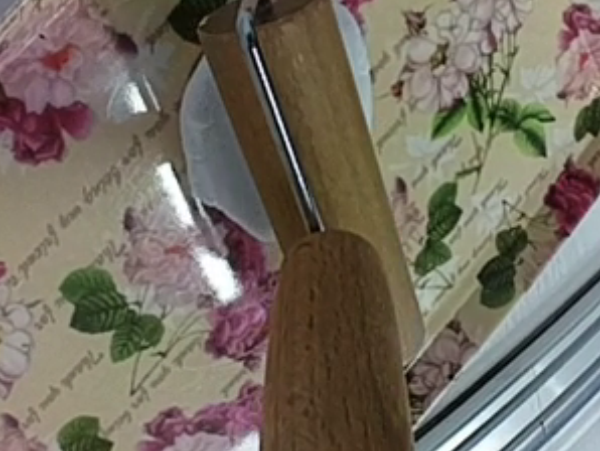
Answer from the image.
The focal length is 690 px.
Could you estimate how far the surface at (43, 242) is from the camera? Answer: The camera is 7.1 inches from the surface at (43, 242).
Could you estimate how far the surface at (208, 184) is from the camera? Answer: The camera is 7.5 inches from the surface at (208, 184).
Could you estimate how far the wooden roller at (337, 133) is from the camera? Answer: The camera is 5.9 inches from the wooden roller at (337, 133).
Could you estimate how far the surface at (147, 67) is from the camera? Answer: The camera is 7.0 inches from the surface at (147, 67).
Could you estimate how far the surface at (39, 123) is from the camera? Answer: The camera is 6.7 inches from the surface at (39, 123).
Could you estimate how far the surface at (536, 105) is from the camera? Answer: The camera is 10.2 inches from the surface at (536, 105).
